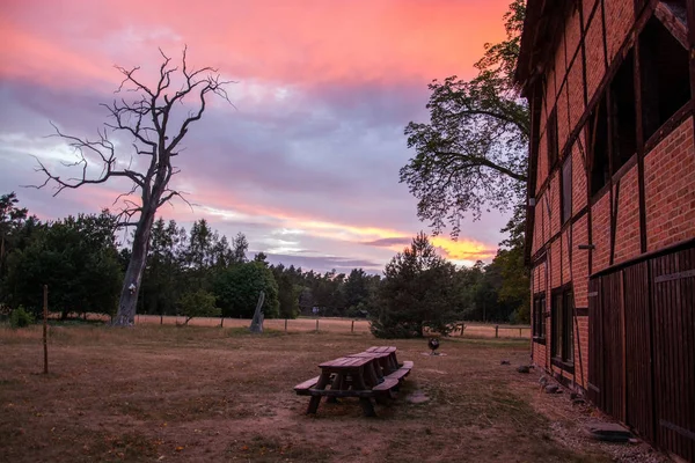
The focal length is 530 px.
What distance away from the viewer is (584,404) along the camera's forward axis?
7.99 m

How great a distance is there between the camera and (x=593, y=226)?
26.0 feet

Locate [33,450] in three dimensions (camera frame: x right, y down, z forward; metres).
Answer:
(-3.07, 2.14, 5.21)

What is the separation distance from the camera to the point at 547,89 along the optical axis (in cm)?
1280

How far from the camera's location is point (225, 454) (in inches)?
207

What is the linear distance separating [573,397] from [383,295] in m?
20.7

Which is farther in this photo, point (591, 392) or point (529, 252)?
point (529, 252)

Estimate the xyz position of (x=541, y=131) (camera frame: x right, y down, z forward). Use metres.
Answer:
(5.04, -2.60, 13.87)

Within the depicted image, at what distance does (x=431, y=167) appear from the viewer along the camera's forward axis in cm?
2403

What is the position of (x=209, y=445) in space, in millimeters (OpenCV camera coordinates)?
(-1451, 2241, 5602)

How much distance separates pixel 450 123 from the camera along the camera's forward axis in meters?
23.7

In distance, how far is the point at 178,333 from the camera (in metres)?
24.8

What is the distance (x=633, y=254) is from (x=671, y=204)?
3.96 ft

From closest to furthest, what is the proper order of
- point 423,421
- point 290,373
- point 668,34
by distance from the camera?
point 668,34
point 423,421
point 290,373

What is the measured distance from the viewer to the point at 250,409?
762cm

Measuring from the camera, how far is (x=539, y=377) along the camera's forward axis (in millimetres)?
11984

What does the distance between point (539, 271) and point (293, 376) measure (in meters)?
7.09

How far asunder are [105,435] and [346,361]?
11.0ft

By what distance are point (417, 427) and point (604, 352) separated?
257 centimetres

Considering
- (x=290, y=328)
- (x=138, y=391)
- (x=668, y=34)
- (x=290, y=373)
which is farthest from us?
(x=290, y=328)

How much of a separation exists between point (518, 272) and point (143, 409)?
859 inches

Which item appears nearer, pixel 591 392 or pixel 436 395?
pixel 591 392

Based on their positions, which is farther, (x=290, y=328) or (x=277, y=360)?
(x=290, y=328)
